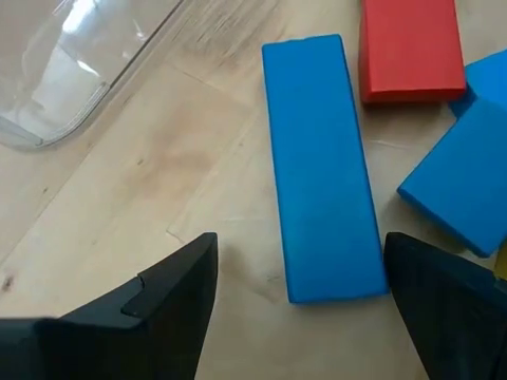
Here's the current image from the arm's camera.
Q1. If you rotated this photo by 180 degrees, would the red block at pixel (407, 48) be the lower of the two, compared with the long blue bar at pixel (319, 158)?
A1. Yes

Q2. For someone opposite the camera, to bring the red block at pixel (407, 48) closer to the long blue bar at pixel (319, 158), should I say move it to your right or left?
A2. Right

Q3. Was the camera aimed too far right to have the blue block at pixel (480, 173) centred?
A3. No

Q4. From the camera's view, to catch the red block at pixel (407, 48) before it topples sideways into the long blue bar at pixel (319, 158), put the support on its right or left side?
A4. Left

